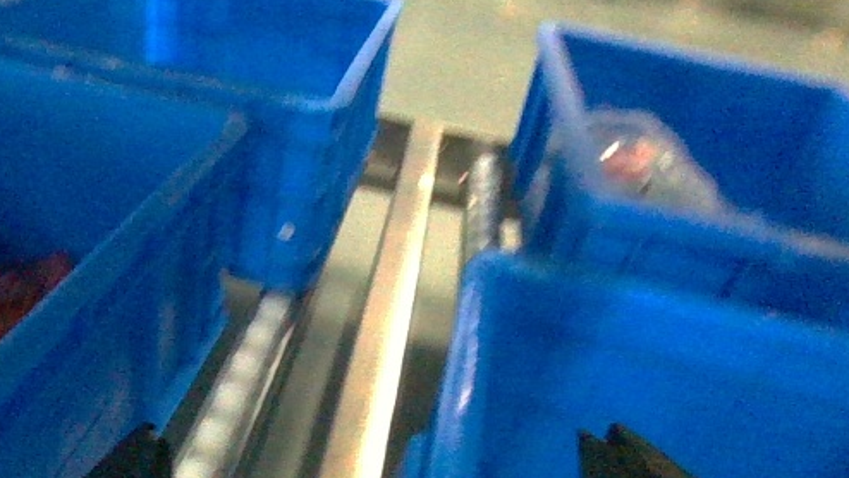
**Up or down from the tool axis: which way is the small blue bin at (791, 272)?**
down

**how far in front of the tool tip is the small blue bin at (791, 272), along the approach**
294 mm

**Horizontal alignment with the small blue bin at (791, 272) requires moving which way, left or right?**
right

